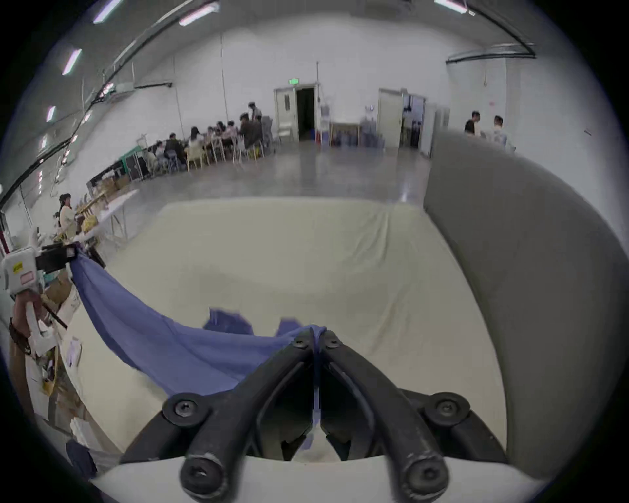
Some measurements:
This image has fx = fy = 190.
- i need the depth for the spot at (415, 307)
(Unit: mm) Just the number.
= 527
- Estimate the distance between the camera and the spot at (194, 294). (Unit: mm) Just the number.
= 591
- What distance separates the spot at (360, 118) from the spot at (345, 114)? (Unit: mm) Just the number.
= 517
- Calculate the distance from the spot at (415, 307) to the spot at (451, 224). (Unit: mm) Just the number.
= 467
